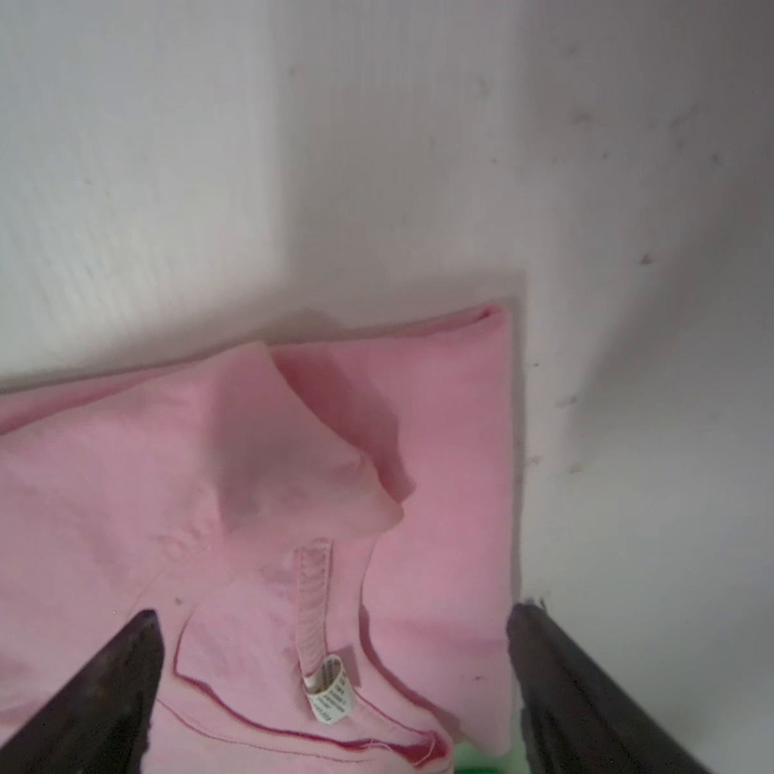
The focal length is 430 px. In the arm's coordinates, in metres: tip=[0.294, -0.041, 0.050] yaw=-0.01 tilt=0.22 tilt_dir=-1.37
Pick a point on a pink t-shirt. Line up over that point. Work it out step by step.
Pink t-shirt: at (278, 495)
Spot straight below the gripper: (339, 523)
Offset right in the image ~ -0.015 m
Offset up in the image ~ 0.010 m
Image right, in the arm's axes = (cos(yaw), sin(yaw)) = (cos(-0.01), sin(-0.01)) = (1.000, -0.010)
Image up, in the arm's axes = (-sin(yaw), cos(yaw)) = (0.010, 1.000)
Move = offset right * image right + offset up * image up = -0.015 * (1.000, -0.010) + 0.010 * (0.010, 1.000) = (-0.015, 0.010) m
New position = tip + move = (0.294, -0.041) + (-0.015, 0.010) = (0.279, -0.031) m
Length of the move = sqrt((-0.015)**2 + 0.010**2) = 0.018 m
Lined up to begin with (within 0.02 m)? 0.018 < 0.02, so yes
